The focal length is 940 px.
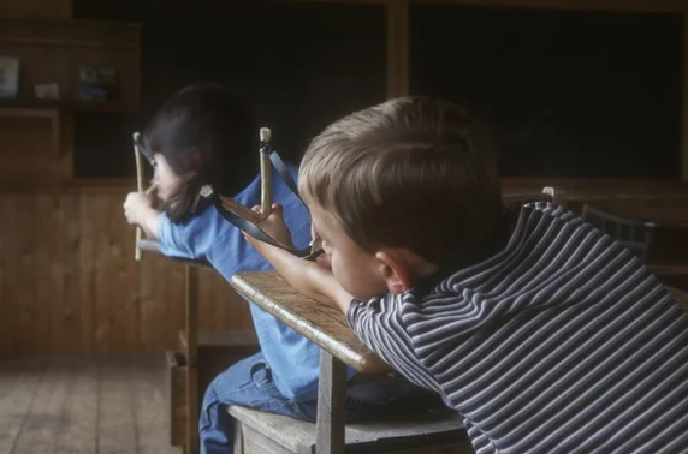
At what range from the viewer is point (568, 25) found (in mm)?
5304

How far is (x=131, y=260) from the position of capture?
4.88 meters

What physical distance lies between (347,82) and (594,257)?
166 inches

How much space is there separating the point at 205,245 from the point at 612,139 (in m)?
4.01

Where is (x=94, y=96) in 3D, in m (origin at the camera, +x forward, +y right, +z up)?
(4.61, -1.23, 0.64)

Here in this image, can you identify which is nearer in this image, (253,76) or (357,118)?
(357,118)

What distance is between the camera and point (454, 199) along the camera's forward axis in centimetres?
91

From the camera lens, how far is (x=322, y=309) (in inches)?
47.1

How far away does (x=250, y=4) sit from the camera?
16.1 ft

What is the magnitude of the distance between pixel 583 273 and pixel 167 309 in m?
4.18

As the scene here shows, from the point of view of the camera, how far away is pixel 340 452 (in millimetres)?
1351

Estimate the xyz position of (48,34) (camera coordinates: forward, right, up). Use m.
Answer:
(4.64, -1.46, 0.96)

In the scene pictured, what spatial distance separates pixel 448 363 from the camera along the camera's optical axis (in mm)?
914

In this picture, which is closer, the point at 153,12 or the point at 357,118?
the point at 357,118

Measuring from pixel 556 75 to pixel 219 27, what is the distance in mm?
1898

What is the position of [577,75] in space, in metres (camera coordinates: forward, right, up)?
(5.31, 1.32, 0.86)

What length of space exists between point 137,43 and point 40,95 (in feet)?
1.79

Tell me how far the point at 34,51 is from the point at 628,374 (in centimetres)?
433

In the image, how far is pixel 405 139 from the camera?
0.93 metres

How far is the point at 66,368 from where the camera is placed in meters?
4.55
